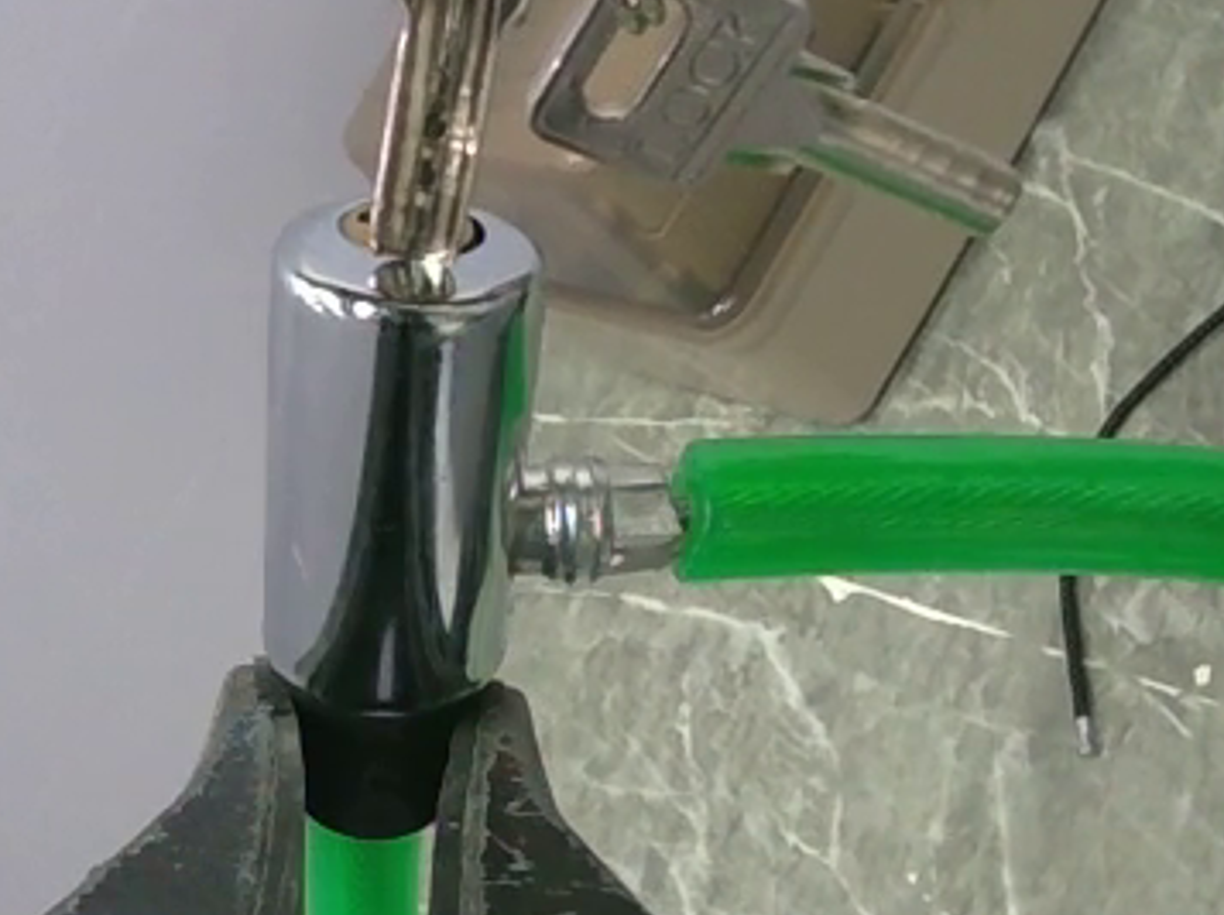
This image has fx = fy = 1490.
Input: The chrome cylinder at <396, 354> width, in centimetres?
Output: 2 centimetres
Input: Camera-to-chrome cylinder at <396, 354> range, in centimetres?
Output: Maybe 11 centimetres.
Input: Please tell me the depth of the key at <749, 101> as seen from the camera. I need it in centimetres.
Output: Close to 11 centimetres.
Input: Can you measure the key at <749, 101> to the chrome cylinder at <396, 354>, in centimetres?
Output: I get 3 centimetres.
